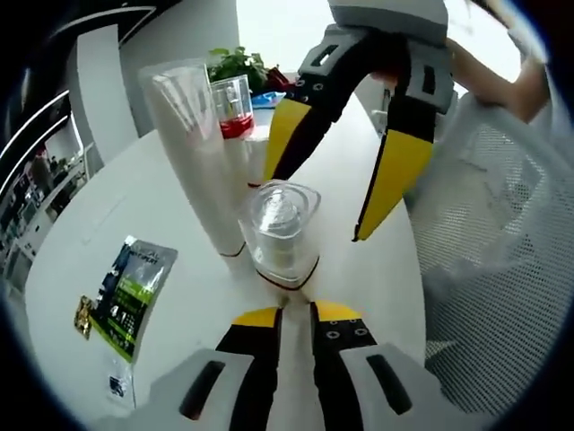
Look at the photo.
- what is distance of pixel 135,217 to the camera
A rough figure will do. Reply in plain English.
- Maybe 26 centimeters.
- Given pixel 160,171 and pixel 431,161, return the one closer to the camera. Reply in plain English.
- Pixel 431,161 is closer.
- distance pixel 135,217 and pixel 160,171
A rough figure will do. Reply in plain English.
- I get 17 centimeters.
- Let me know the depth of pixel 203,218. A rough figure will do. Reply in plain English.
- 13 centimeters or so.
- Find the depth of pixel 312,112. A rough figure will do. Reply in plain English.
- 8 centimeters.
